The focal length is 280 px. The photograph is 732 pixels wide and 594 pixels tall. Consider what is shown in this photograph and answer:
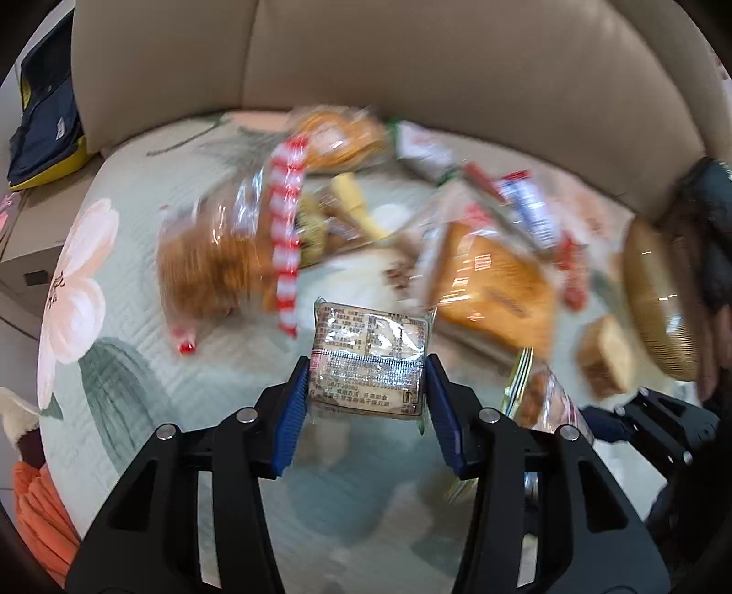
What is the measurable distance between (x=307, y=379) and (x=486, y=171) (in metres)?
0.301

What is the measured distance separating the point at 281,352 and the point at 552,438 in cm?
14.9

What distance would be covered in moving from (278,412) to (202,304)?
3.68 inches

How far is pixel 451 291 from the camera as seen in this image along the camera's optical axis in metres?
0.170

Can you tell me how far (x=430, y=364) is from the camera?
0.350 feet

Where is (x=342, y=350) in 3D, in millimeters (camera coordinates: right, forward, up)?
(-9, 106, -21)

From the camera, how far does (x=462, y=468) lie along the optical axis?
61 millimetres

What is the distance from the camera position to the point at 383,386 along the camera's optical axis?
106 mm

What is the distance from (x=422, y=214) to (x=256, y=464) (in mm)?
199

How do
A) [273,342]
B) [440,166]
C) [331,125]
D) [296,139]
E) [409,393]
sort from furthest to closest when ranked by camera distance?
[440,166] > [331,125] > [273,342] > [296,139] > [409,393]

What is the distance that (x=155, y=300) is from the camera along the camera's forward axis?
0.516 feet

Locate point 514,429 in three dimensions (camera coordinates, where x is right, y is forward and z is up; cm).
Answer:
(4.2, 6.5, -3.8)

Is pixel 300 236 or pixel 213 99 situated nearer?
pixel 300 236

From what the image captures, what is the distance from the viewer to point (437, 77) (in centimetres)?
22.5

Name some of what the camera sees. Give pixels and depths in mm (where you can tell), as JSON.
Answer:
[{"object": "beige backrest", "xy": [412, 60], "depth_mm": 207}, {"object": "small square snack packet", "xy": [369, 361], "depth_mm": 106}, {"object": "woven basket", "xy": [659, 302]}, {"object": "floral quilted cushion", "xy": [105, 366]}, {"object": "orange cloth", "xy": [41, 517]}]

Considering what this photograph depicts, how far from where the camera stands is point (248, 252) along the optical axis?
0.416 ft

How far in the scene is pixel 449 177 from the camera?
24.5 centimetres

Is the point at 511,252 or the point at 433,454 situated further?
the point at 511,252
